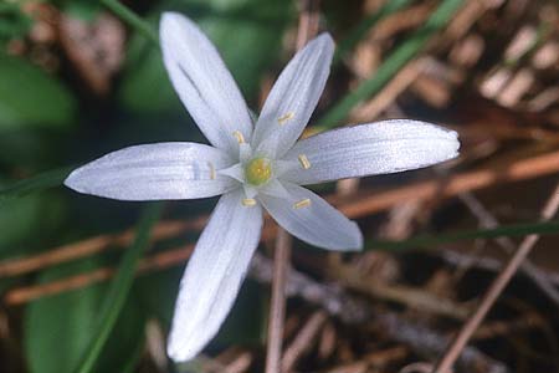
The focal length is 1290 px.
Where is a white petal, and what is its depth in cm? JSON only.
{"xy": [370, 151], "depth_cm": 11.4}
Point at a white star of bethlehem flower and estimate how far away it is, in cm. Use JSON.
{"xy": [251, 169], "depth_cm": 11.7}
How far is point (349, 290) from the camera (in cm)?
14.6
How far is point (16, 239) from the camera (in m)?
0.14
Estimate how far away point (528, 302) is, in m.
0.14
